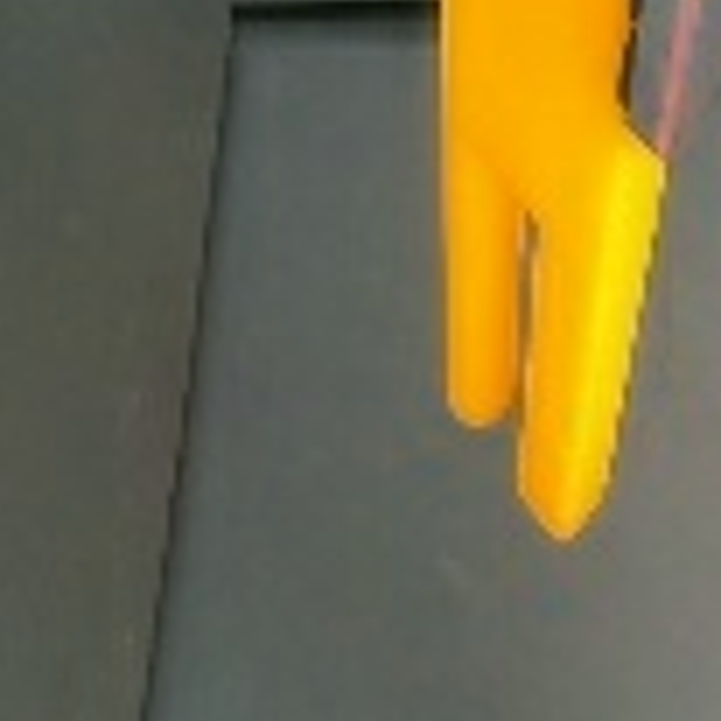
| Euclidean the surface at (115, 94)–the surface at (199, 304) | 0.062 m. |
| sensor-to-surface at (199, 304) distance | 0.398 m. |
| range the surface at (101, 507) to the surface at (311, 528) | 0.065 m. |
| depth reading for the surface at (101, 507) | 0.345 m. |
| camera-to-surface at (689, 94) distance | 0.129 m. |
